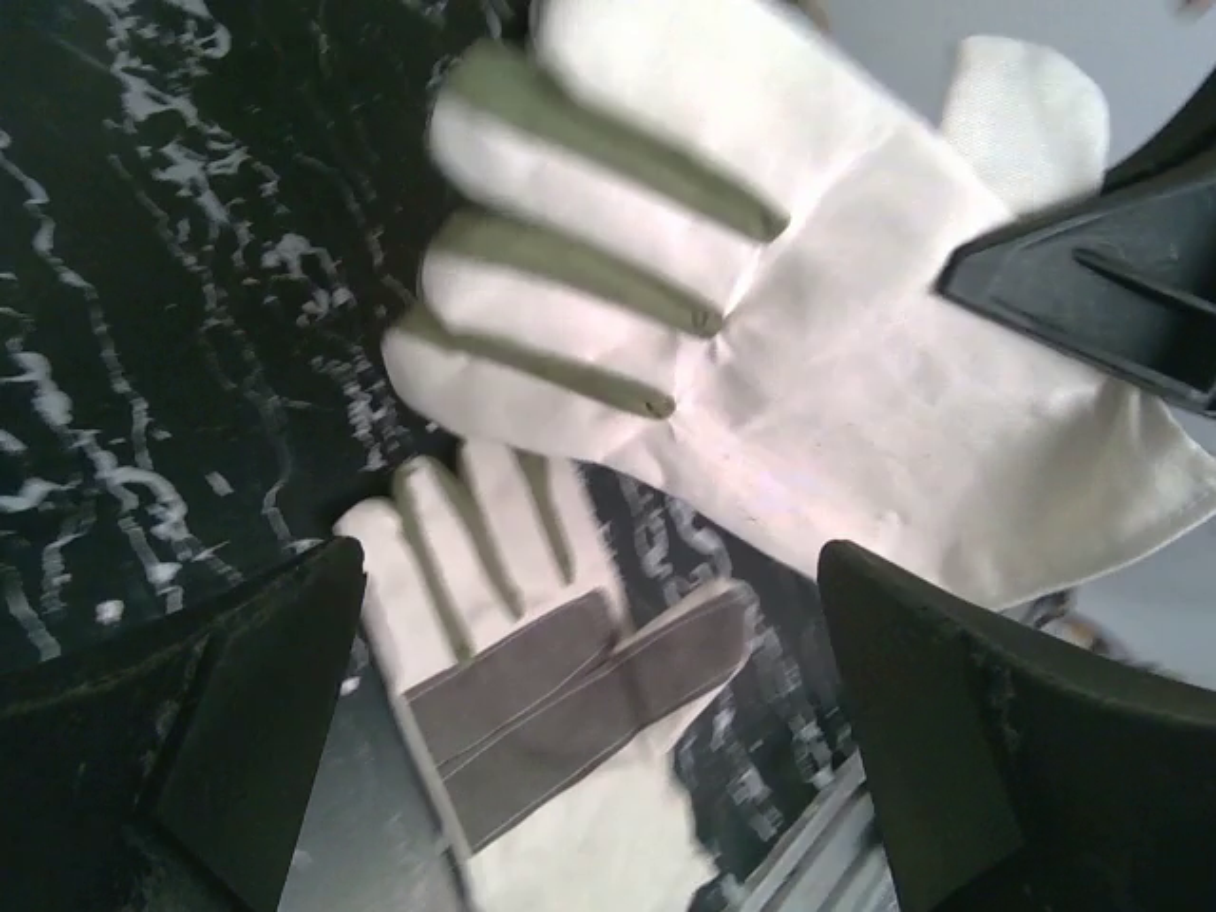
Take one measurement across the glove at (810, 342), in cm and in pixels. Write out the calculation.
Real size ≈ 13.4 cm
Edge pixels: (734, 533), (904, 110)
Apparent size = √((904 - 734)² + (533 - 110)²) = 456 px
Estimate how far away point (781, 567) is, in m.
0.497
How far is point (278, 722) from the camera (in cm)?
11.0
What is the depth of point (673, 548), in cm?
43.9
